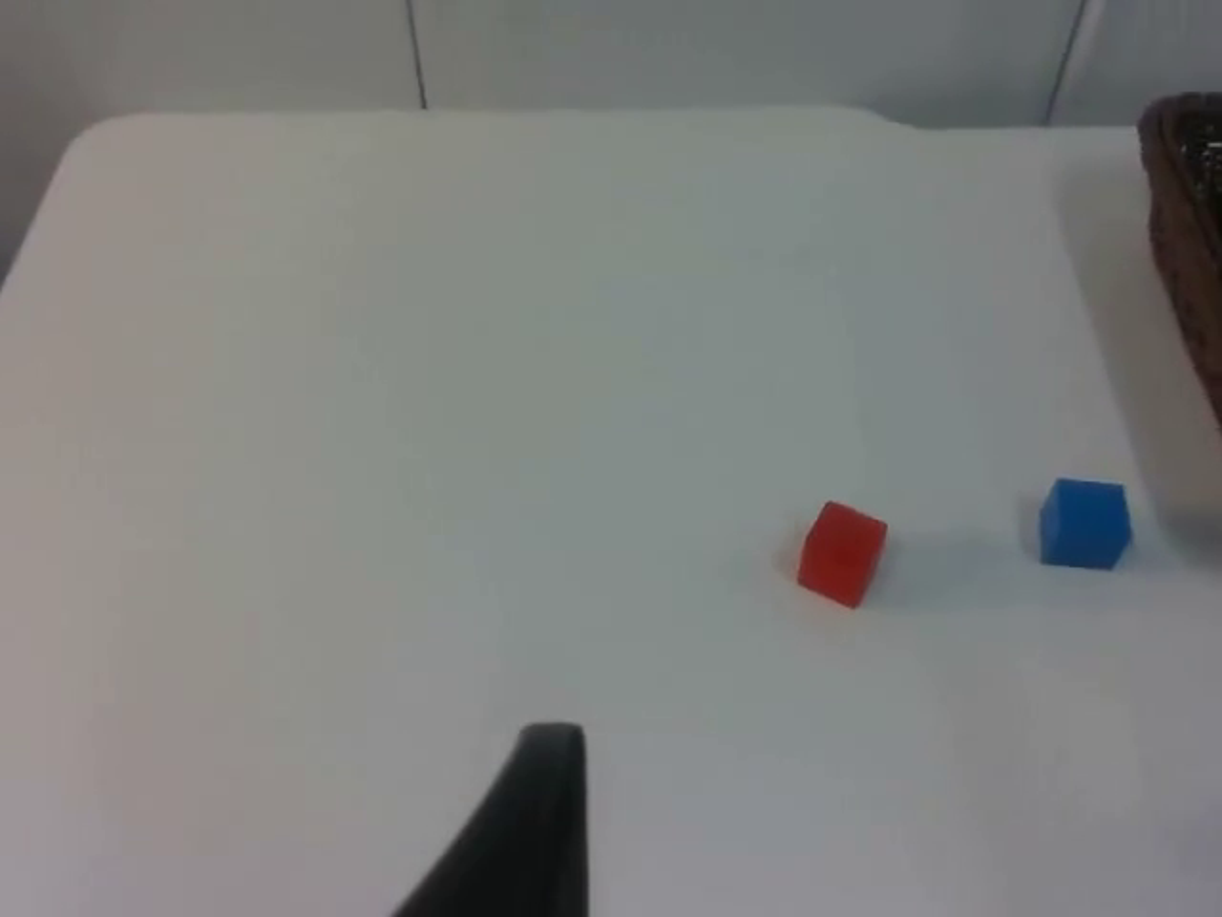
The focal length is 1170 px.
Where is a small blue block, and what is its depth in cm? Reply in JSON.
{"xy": [1085, 522], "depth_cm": 50.2}
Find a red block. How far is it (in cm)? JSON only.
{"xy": [842, 553], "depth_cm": 49.0}
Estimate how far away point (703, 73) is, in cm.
72.7
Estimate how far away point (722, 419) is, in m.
0.576
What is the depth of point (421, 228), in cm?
66.7
